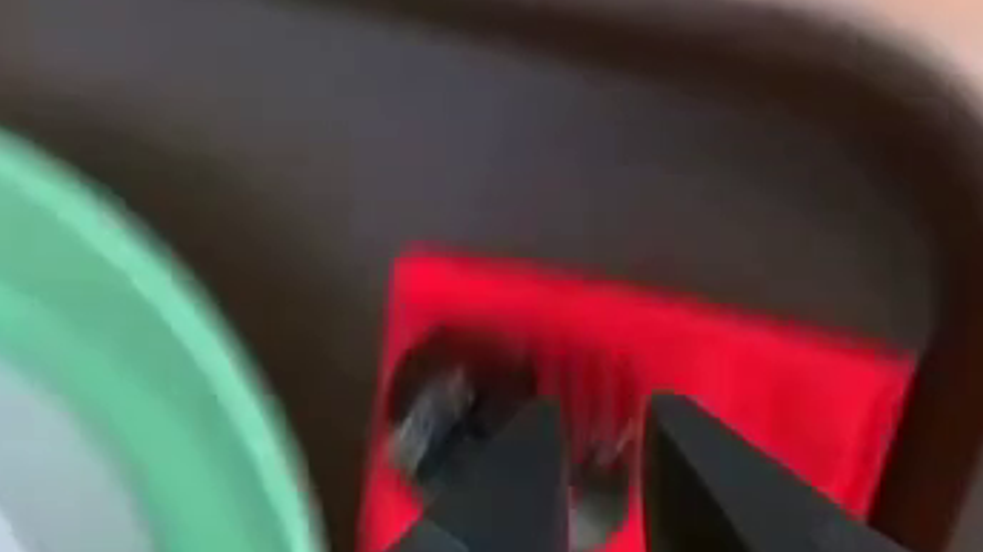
Q: The red napkin at (807, 393) on the left side of the tool? Return a boolean.
A: false
Q: Looking down the gripper's axis, how far ahead of the tips is the red napkin at (807, 393)? Give it in m. Answer in a sentence.
A: Projected onto the approach axis, the distance from the fingertips to the red napkin at (807, 393) comes to 0.080 metres.
